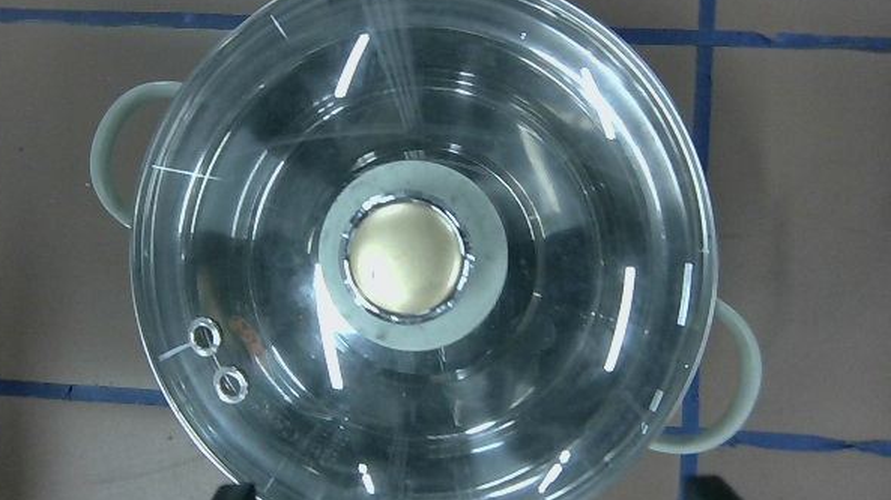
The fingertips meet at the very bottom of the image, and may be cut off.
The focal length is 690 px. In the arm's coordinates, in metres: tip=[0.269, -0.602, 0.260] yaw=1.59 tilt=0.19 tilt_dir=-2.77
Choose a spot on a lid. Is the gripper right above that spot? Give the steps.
Lid: pixel (425, 263)
Spot straight below the gripper: (465, 375)
Offset right in the image ~ -0.012 m
Offset up in the image ~ 0.058 m
Image right, in the arm's axes = (cos(yaw), sin(yaw)) = (cos(1.59), sin(1.59)) = (-0.019, 1.000)
Image up, in the arm's axes = (-sin(yaw), cos(yaw)) = (-1.000, -0.019)
Move = offset right * image right + offset up * image up = -0.012 * (-0.019, 1.000) + 0.058 * (-1.000, -0.019) = (-0.058, -0.013) m
New position = tip + move = (0.269, -0.602) + (-0.058, -0.013) = (0.211, -0.615) m
Length of the move = sqrt((-0.058)**2 + (-0.013)**2) = 0.059 m
Lined up (within 0.02 m)? 0.059 >= 0.02, so no
